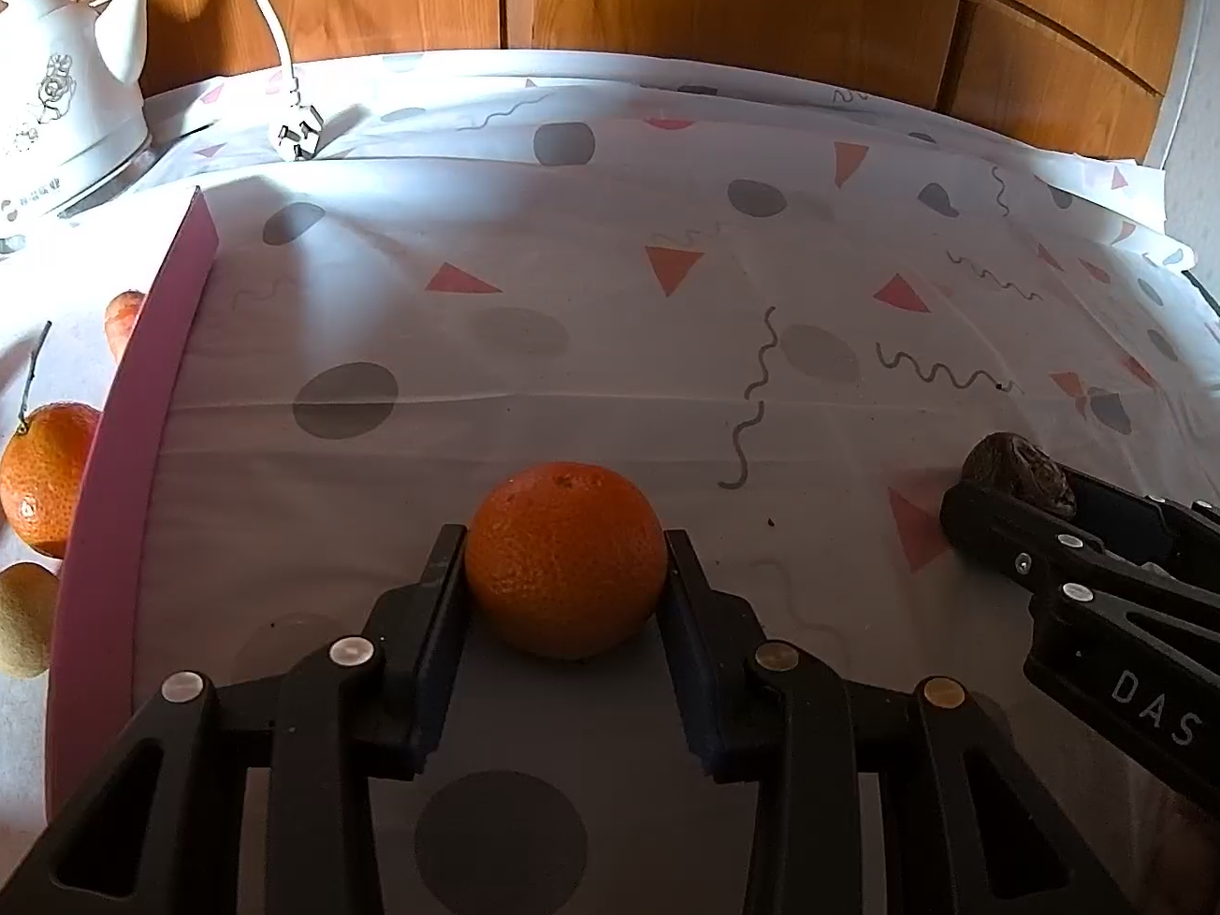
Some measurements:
Comparing the mandarin and the desk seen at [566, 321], the more distant object is the desk.
The segment joining the pink tray seen at [125, 452] and the mandarin seen at [566, 559] has a length of 4.4 inches.
A gripper closing on the mandarin needs an opening of about 1.4 inches.
Along the camera's viewing axis, the pink tray is 4.4 inches out.
